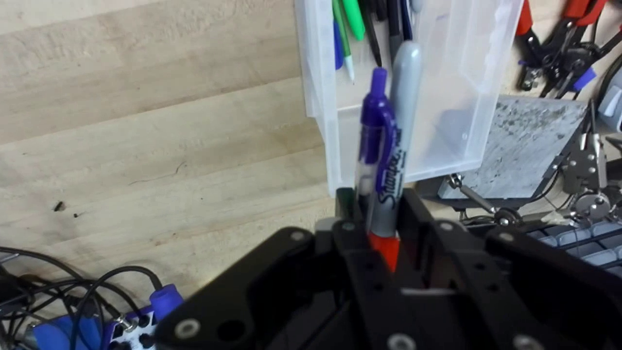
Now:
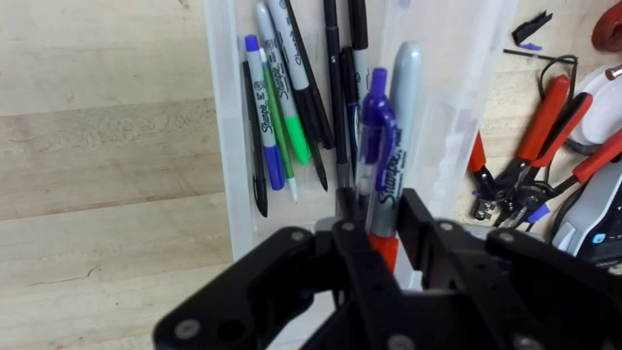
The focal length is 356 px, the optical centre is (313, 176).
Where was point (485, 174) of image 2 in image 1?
[531, 37]
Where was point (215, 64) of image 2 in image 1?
out of view
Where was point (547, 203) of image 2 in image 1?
[593, 66]
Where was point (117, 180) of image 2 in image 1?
[195, 73]
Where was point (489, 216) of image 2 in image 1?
[535, 84]
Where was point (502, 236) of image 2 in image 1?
on the gripper
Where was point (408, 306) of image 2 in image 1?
on the gripper
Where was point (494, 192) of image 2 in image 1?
[541, 57]
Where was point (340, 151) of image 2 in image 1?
[392, 23]
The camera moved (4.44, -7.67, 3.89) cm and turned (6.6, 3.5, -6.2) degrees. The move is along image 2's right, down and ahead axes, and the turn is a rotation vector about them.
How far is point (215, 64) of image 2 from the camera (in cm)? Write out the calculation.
Match in image 1: out of view, so can't triangulate
Estimated depth: about 27.7 cm
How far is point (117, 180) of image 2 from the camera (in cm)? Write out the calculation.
Match in image 1: (195, 73)
Lens distortion: small
With the camera's turn undone = (195, 73) rotated by (-6.6, -3.5, 6.2) degrees = (184, 101)
Disparity in y = 101 - 180 = -79 px
Pixels from centre = 101 - 176 = -75 px
Depth = (focal length * move down - pixels from centre * move ahead) / disparity = (356 * (-7.67) - (-75) * 3.89) / (-79) = (-2730.52 - (-291.75)) / (-79) = -2438.77 / (-79) = 30.9 cm
